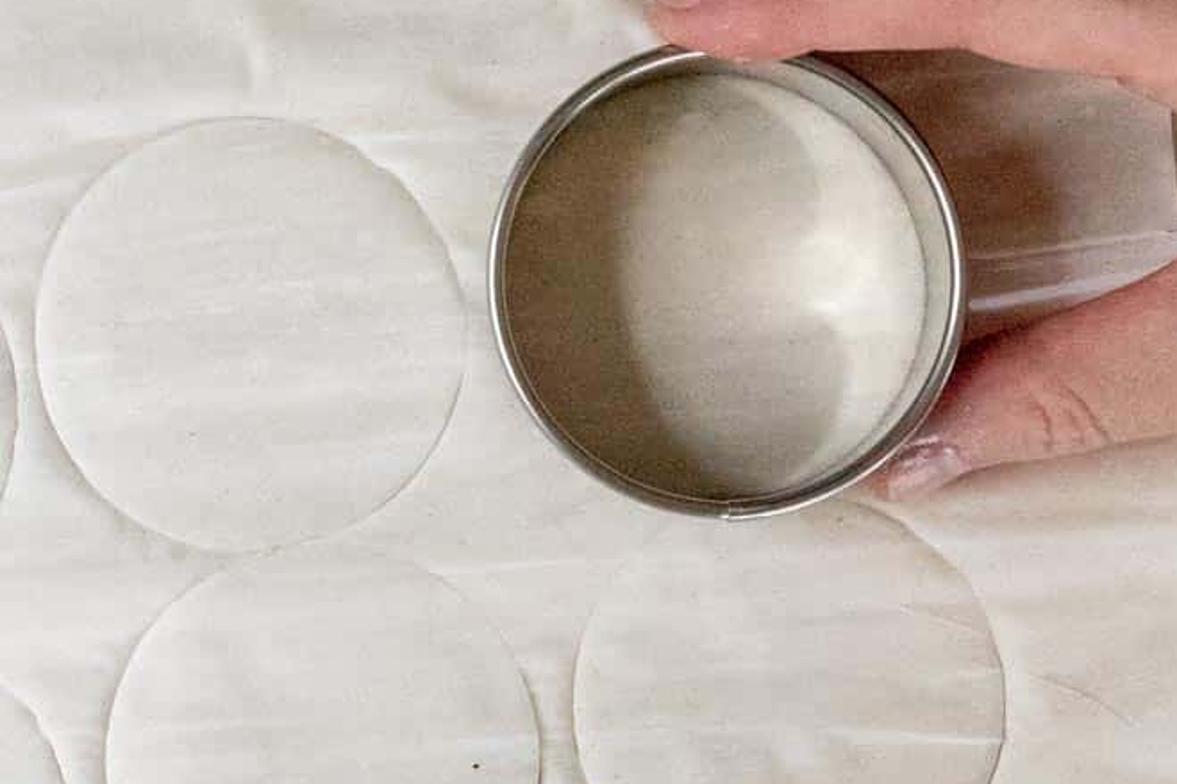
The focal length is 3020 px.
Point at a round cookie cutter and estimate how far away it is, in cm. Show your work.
Location: (918, 206)
Endpoints: (488, 302), (963, 258)
Size in pixels = sqrt((963 - 488)^2 + (302 - 258)^2) = 477 px
Actual size: about 6.5 cm
Depth = focal length * actual size / size in pixels = 3020 * 6.5 / 477 = 41.2 cm
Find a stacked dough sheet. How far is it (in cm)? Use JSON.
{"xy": [288, 709], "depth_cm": 42.2}
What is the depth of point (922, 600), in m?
0.426
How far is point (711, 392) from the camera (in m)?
0.418
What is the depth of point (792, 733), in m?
0.424
